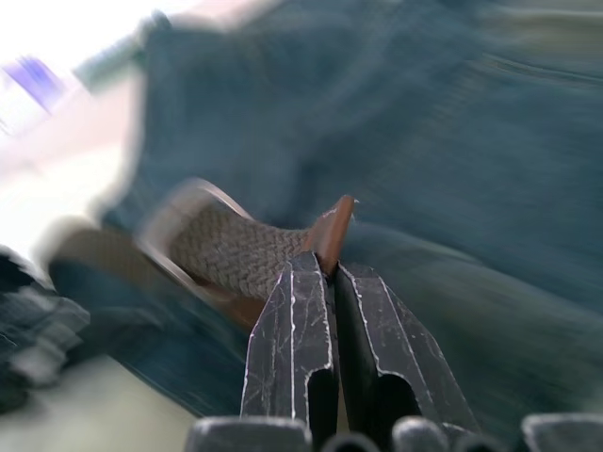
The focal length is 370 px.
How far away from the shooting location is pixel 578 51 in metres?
0.204

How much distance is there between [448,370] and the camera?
0.061 m

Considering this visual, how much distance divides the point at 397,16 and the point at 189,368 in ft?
0.932

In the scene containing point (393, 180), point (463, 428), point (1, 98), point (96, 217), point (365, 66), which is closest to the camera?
point (463, 428)

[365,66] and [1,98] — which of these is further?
[1,98]

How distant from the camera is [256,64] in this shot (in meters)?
0.311

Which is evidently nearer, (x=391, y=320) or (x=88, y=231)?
(x=391, y=320)

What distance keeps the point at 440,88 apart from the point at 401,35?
0.068 m

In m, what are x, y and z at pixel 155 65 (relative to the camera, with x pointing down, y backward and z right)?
(-0.168, -0.381, -0.152)

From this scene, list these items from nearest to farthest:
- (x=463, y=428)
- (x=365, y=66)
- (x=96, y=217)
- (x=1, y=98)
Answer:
(x=463, y=428), (x=365, y=66), (x=96, y=217), (x=1, y=98)

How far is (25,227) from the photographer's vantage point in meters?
0.416

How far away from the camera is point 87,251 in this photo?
0.232 metres

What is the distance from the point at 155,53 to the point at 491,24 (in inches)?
12.46

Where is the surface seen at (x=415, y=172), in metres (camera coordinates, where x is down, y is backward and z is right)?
(-0.029, -0.203, 0.063)

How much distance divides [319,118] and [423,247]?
13.1 centimetres

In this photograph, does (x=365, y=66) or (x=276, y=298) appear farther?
(x=365, y=66)

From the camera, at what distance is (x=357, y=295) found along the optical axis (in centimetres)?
7.3

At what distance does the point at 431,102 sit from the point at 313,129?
8.0 centimetres

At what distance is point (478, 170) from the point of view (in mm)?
189

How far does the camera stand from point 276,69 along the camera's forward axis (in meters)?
0.302

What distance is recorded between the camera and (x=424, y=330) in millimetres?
67

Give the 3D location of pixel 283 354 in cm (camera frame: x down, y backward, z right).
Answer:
(2.1, -6.1, -0.3)

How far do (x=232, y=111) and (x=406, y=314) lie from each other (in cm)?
28.4
